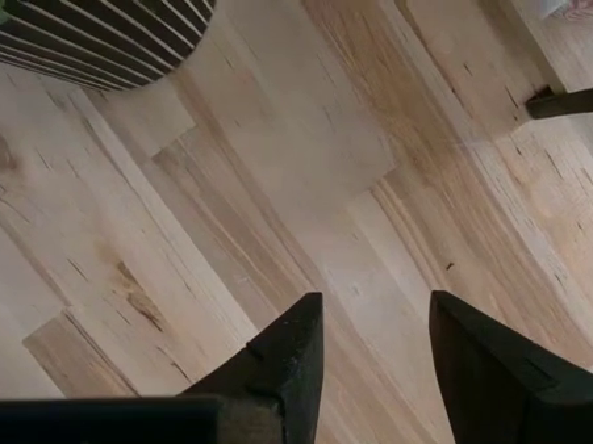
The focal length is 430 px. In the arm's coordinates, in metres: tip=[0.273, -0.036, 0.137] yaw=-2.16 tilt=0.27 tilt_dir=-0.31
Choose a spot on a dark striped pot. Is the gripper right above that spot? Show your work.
Dark striped pot: at (105, 45)
Going straight down, the gripper lands at: (376, 242)
Error right in the image ≈ -0.118 m
Error up in the image ≈ 0.092 m
Image right, in the arm's axes = (cos(yaw), sin(yaw)) = (cos(-2.16), sin(-2.16)) = (-0.556, -0.831)
Image up, in the arm's axes = (-sin(yaw), cos(yaw)) = (0.831, -0.556)
Move = error right * image right + error up * image up = -0.118 * (-0.556, -0.831) + 0.092 * (0.831, -0.556) = (0.142, 0.047) m
Goal = tip + move = (0.273, -0.036) + (0.142, 0.047) = (0.415, 0.011) m
Length of the move = sqrt(0.142^2 + 0.047^2) = 0.150 m
Lined up (within 0.02 m)? 0.150 >= 0.02, so no
